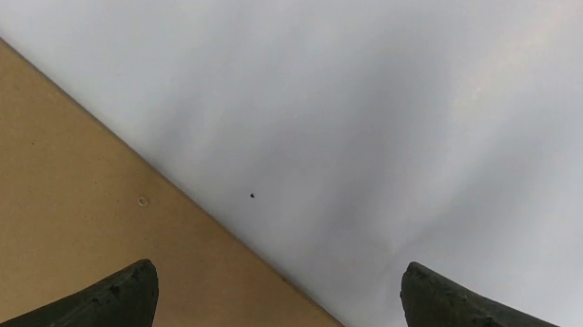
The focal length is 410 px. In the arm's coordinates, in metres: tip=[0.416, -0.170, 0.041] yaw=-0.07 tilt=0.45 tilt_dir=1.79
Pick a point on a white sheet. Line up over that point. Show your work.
White sheet: at (447, 127)
Spot straight below the gripper: (285, 241)
Offset right in the picture ≈ 0.055 m
Offset up in the picture ≈ 0.048 m
Picture right, in the arm's axes = (cos(yaw), sin(yaw)) = (cos(-0.07), sin(-0.07)) = (0.998, -0.070)
Picture up, in the arm's axes = (-sin(yaw), cos(yaw)) = (0.070, 0.998)
Move = offset right × picture right + offset up × picture up = 0.055 × (0.998, -0.070) + 0.048 × (0.070, 0.998) = (0.058, 0.044) m
Target = tip + move = (0.416, -0.170) + (0.058, 0.044) = (0.474, -0.126) m
Distance to move = √(0.058² + 0.044²) = 0.073 m
Lined up before the move (within 0.02 m)? 0.073 ≥ 0.02, so no
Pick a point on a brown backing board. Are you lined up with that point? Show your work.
Brown backing board: at (18, 219)
Spot straight below the gripper: (285, 241)
Offset right in the picture ≈ -0.117 m
Offset up in the picture ≈ 0.003 m
Picture right, in the arm's axes = (cos(yaw), sin(yaw)) = (cos(-0.07), sin(-0.07)) = (0.998, -0.070)
Picture up, in the arm's axes = (-sin(yaw), cos(yaw)) = (0.070, 0.998)
Move = offset right × picture right + offset up × picture up = -0.117 × (0.998, -0.070) + 0.003 × (0.070, 0.998) = (-0.117, 0.011) m
Target = tip + move = (0.416, -0.170) + (-0.117, 0.011) = (0.299, -0.159) m
Distance to move = √((-0.117)² + 0.011²) = 0.118 m
Lined up (within 0.02 m)? 0.118 ≥ 0.02, so no
